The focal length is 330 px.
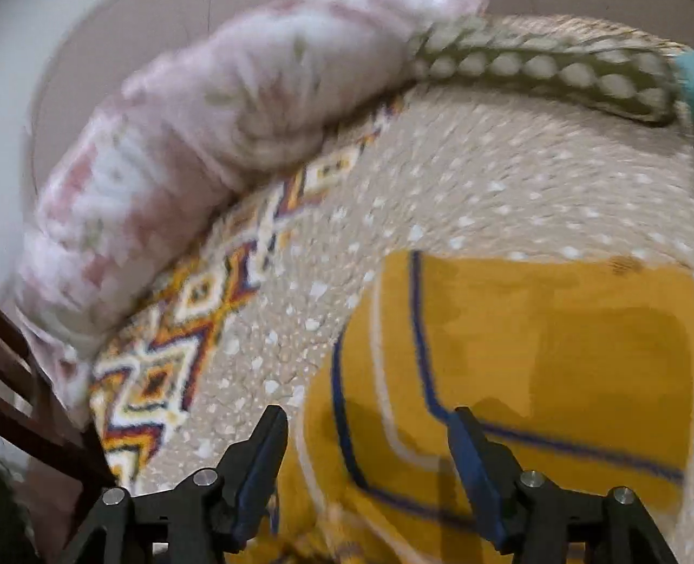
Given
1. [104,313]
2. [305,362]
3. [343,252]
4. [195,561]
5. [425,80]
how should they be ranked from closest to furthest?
[195,561], [305,362], [343,252], [104,313], [425,80]

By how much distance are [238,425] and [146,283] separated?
0.978ft

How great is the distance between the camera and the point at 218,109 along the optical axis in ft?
1.17

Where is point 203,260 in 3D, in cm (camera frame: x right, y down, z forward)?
(-18.8, -3.2, 41.1)

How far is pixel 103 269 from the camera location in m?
0.36

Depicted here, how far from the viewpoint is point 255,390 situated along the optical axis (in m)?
0.25

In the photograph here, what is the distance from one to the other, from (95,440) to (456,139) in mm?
720

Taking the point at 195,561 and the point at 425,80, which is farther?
the point at 425,80

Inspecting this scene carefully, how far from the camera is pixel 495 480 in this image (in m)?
0.07

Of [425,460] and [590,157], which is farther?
[590,157]

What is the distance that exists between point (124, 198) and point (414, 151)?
37.1cm

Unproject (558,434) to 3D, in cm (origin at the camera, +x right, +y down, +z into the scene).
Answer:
(8.8, 6.1, 10.6)

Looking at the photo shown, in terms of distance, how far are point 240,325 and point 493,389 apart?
240mm

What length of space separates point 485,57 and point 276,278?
0.42 meters

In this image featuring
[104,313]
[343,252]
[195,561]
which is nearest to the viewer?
[195,561]

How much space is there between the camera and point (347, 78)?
43.5cm

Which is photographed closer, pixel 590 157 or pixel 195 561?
pixel 195 561

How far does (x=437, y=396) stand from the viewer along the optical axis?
13.6cm

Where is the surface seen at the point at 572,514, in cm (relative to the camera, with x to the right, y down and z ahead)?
(5.4, 5.4, 5.1)

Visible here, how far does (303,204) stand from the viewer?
0.40 m

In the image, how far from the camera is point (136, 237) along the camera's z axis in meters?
0.38

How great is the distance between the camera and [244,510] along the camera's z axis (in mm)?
64
